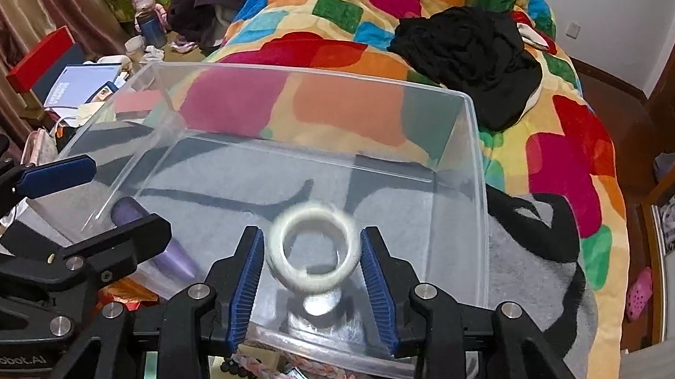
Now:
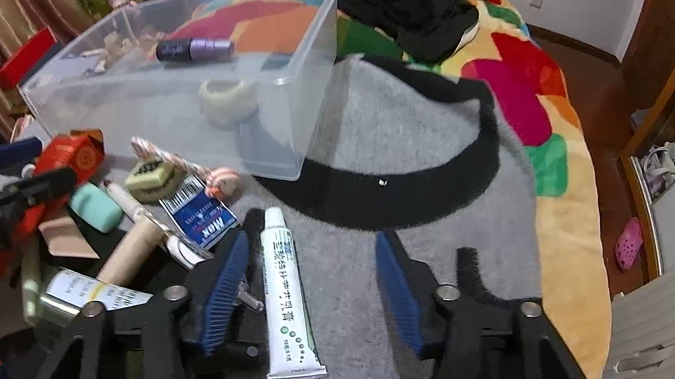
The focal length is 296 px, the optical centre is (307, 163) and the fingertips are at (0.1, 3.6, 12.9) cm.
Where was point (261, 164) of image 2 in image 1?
[376, 363]
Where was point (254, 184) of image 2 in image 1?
[365, 378]
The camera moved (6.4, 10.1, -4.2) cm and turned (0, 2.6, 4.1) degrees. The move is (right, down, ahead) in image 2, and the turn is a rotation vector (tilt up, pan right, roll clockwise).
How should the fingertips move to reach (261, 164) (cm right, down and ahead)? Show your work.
Match in image 1: (376, 363)
Lens distortion: too large to triangulate
Estimated depth ~ 16.5 cm
Right of the camera = (x - centre x) * depth / focal length = (261 - 307) * 16.5 / 296 = -2.6 cm
Down from the camera = (y - centre y) * depth / focal length = (164 - 163) * 16.5 / 296 = 0.1 cm
Offset = (right, down, depth) - fingertips = (-2.6, 0.1, 16.5) - (0.1, 3.6, 12.9) = (-2.7, -3.5, 3.6) cm
Between the fingers? no
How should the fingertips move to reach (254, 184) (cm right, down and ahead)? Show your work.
Match in image 1: (365, 378)
Lens distortion: too large to triangulate
Estimated depth ~ 17.1 cm
Right of the camera = (x - centre x) * depth / focal length = (254 - 307) * 17.1 / 296 = -3.1 cm
Down from the camera = (y - centre y) * depth / focal length = (184 - 163) * 17.1 / 296 = 1.2 cm
Offset = (right, down, depth) - fingertips = (-3.1, 1.2, 17.1) - (0.1, 3.6, 12.9) = (-3.2, -2.4, 4.2) cm
Between the fingers? no
